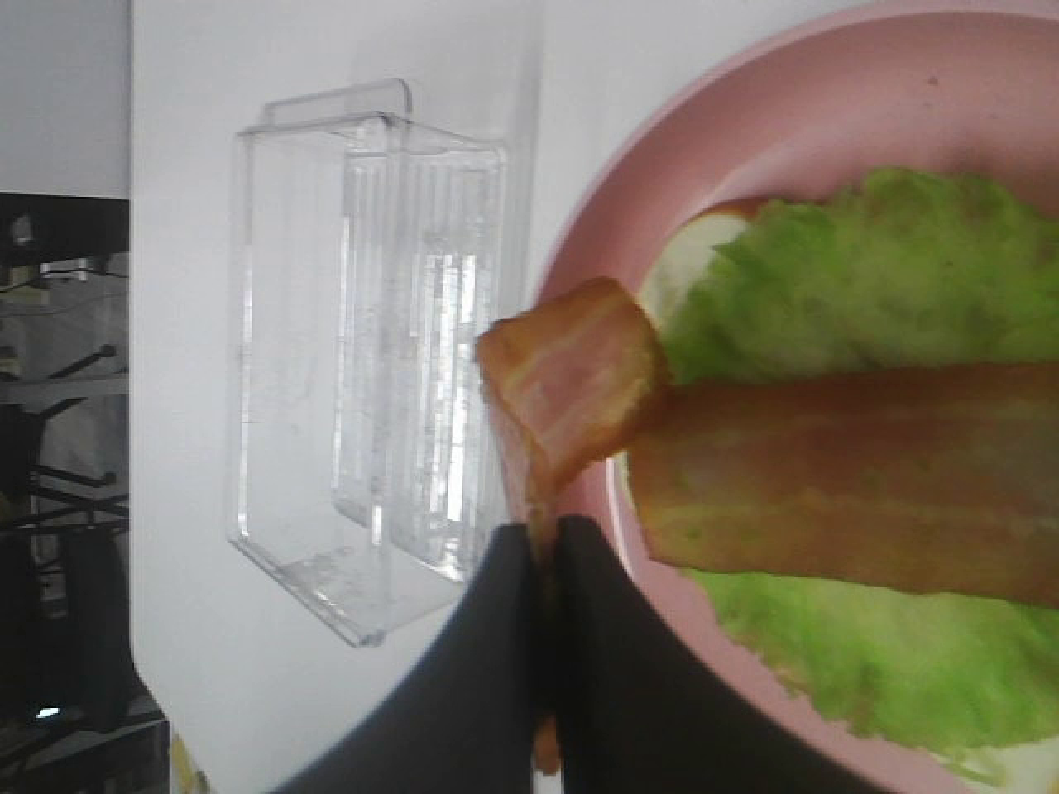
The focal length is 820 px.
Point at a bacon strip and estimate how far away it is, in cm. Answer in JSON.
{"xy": [910, 480], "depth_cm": 16.0}
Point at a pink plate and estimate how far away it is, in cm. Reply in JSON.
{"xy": [935, 86], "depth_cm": 18.0}
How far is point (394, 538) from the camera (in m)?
0.368
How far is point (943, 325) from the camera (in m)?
0.161
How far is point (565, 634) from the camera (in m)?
0.095
